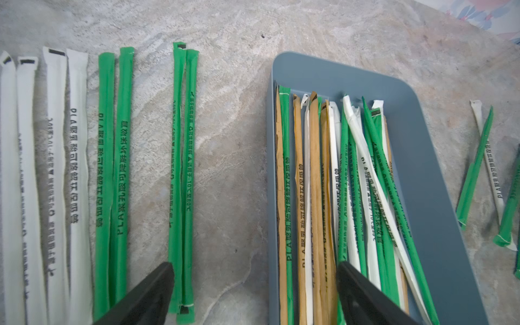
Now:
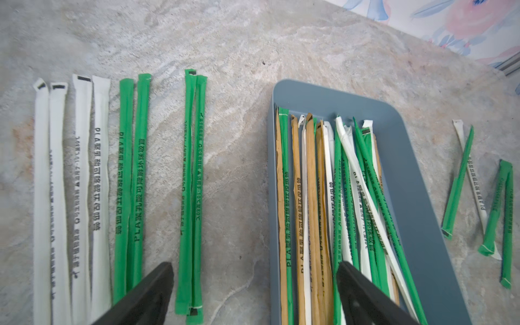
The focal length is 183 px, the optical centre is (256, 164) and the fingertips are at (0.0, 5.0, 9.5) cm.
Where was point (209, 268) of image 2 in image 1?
[201, 263]
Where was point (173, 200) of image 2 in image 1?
[161, 189]
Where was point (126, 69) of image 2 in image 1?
[105, 42]
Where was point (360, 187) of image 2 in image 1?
[368, 174]
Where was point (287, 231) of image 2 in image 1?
[287, 223]
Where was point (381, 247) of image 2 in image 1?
[390, 239]
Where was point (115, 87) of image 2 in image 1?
[93, 63]
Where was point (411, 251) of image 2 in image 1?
[423, 241]
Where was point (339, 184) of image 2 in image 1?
[346, 170]
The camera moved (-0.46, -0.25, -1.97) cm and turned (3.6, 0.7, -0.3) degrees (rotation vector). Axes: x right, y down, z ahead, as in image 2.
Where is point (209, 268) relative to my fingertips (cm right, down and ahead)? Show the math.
Match in image 1: (201, 263)
Lens distortion: small
Without the rotation = (201, 263) rotated by (-3.6, -0.7, 0.3) degrees = (196, 279)
Disparity in x = 196 − 209 = -13 px
Pixels from centre = 196 − 256 = -60 px
Depth = (focal length × move right − pixels from centre × move ahead) ÷ disparity = (183 × (-0.46) − (-60) × (-1.97)) ÷ (-13) = (-84.18 − 118.2) ÷ (-13) = -202.38 ÷ (-13) = 15.6 cm
Right of the camera ≈ -4.0 cm
Down from the camera ≈ 8.4 cm
From the fingertips = (right, down, depth) − fingertips = (-4.0, 8.4, 15.6) − (0.0, 5.0, 9.5) = (-4.0, 3.4, 6.1) cm
If I closed now, would that point be between the fingertips? no
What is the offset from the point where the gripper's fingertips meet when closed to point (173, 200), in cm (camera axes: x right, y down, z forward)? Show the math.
Match in image 1: (161, 189)
Lens distortion: small
Without the rotation = (161, 189) rotated by (-3.6, -0.7, 0.3) degrees = (157, 201)
Disparity in x = 157 − 173 = -16 px
Pixels from centre = 157 − 256 = -99 px
Depth = (focal length × move right − pixels from centre × move ahead) ÷ disparity = (183 × (-0.46) − (-99) × (-1.97)) ÷ (-16) = (-84.18 − 195.03) ÷ (-16) = -279.21 ÷ (-16) = 17.5 cm
Right of the camera ≈ -7.9 cm
Down from the camera ≈ 3.2 cm
From the fingertips = (right, down, depth) − fingertips = (-7.9, 3.2, 17.5) − (0.0, 5.0, 9.5) = (-7.9, -1.8, 8.0) cm
If I closed now, would that point be between the fingertips? no
